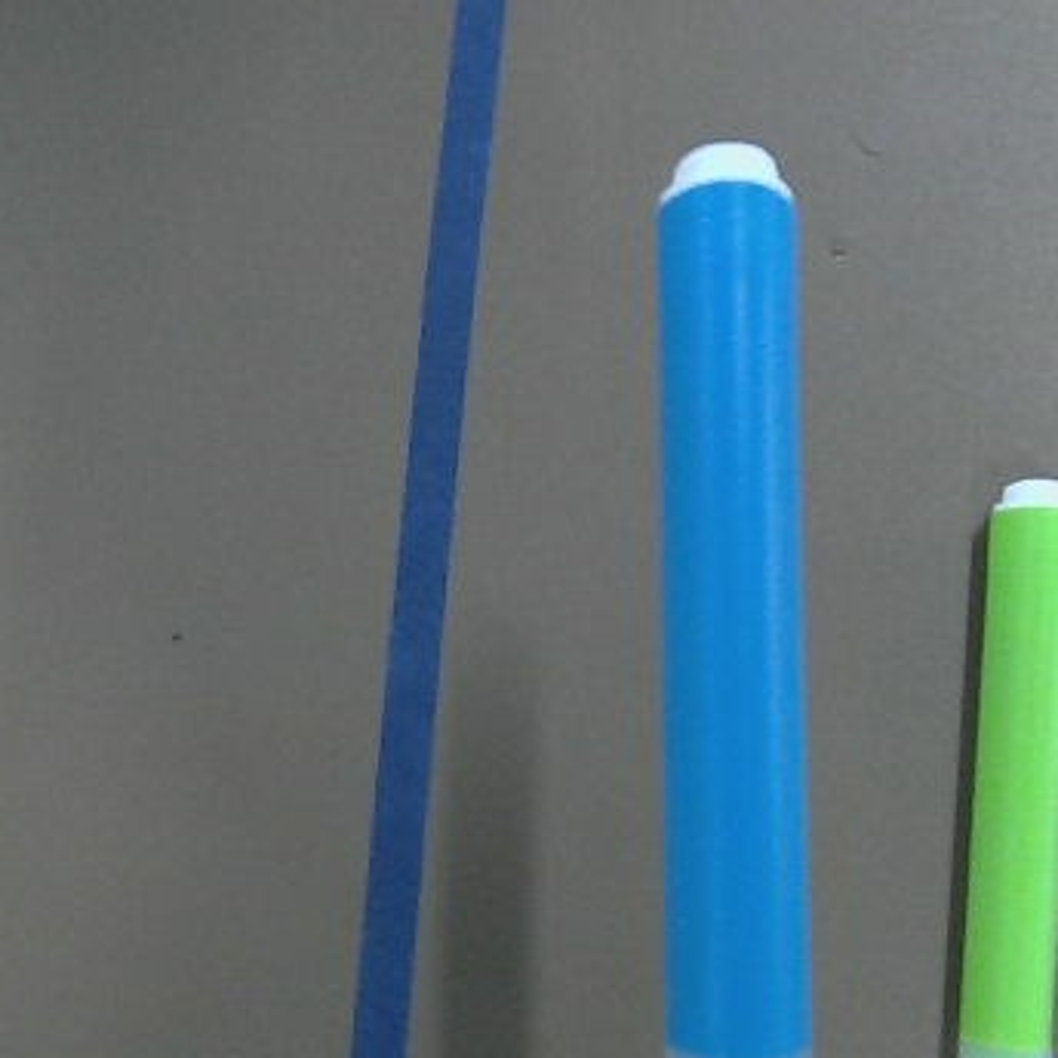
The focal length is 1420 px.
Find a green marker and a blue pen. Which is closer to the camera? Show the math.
Green marker: at (1016, 871), depth ≈ 24.0 cm
Blue pen: at (733, 628), depth ≈ 14.6 cm
Comparison: 14.6 < 24.0
Closer to the camera: blue pen
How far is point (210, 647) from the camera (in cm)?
26.9
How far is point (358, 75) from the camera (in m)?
0.287
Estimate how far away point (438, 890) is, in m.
0.259
